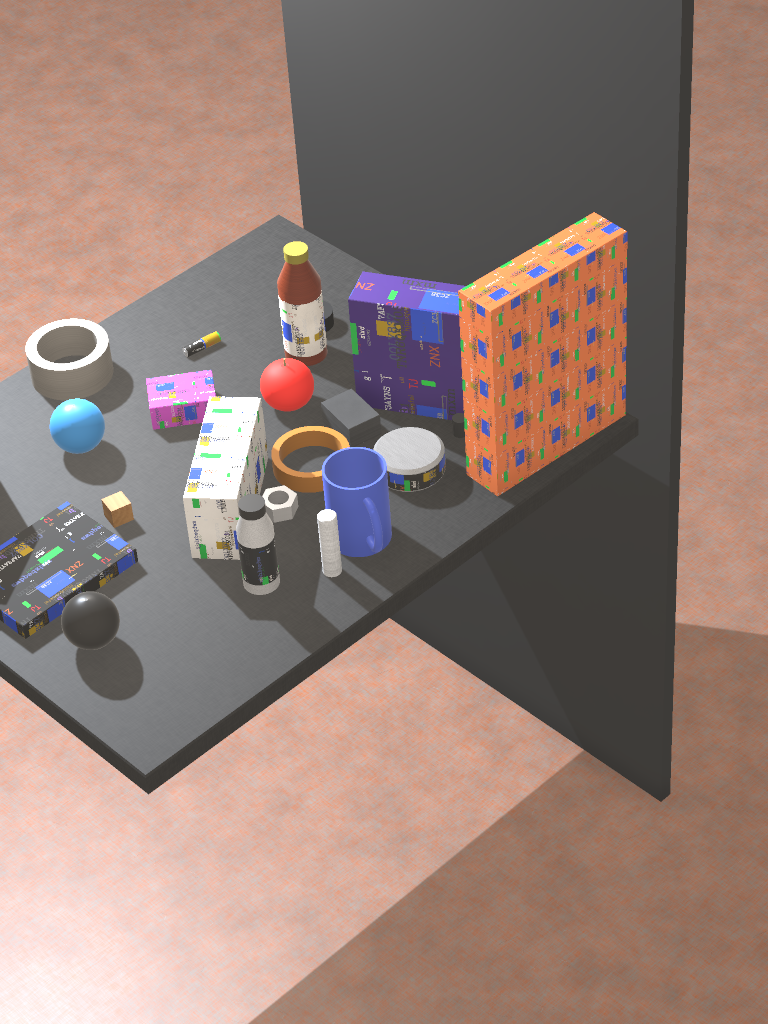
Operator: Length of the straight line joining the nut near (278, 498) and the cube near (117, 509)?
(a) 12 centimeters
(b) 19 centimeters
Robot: (b)
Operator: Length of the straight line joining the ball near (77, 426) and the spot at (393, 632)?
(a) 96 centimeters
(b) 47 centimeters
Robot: (a)
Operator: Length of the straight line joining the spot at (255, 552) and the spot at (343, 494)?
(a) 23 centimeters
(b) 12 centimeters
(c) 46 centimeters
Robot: (b)
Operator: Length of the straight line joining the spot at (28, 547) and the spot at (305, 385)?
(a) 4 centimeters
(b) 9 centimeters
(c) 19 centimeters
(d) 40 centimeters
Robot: (d)
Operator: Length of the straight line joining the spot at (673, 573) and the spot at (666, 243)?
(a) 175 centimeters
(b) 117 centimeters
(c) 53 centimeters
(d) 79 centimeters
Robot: (c)
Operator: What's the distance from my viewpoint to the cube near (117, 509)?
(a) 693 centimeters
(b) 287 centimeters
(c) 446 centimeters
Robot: (b)
